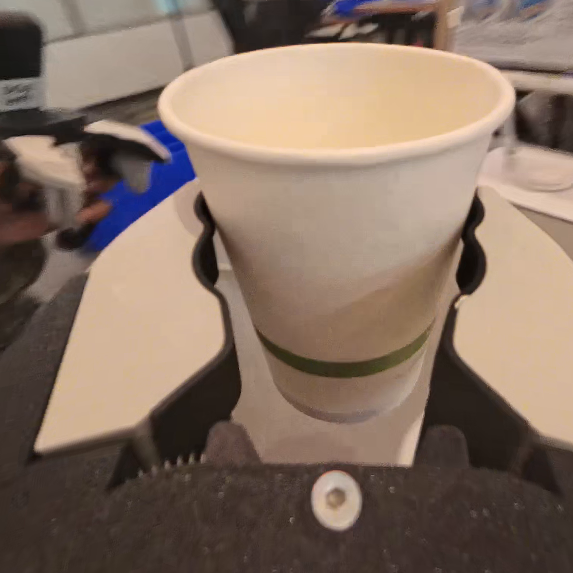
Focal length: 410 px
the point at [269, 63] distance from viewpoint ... 12.6 centimetres.
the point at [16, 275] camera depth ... 45.2 centimetres.
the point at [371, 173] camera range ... 7.4 centimetres.
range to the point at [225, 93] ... 11.9 centimetres.
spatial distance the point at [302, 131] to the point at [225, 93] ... 3.2 centimetres.
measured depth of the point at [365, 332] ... 11.3 centimetres.
